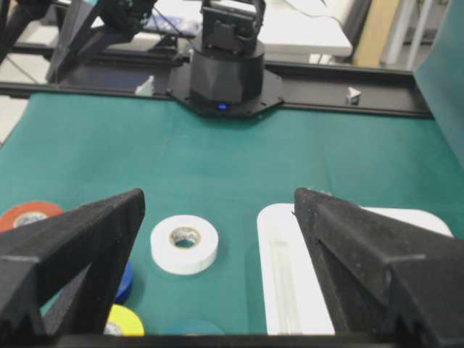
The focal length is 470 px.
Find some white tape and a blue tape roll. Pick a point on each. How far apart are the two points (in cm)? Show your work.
White tape: at (184, 239), depth ~ 53.5 cm
Blue tape roll: at (125, 296), depth ~ 46.4 cm
Offset in the image plane ~ 7.0 cm
Depth offset = 53.5 - 46.4 = 7.1 cm
Distance = sqrt(offset in the image plane**2 + depth offset**2) = sqrt(7.0**2 + 7.1**2) = 10.0 cm
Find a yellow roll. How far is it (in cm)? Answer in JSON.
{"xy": [125, 322], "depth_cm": 42.6}
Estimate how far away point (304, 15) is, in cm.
132.0
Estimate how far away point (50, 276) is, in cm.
8.9
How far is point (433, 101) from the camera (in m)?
0.793
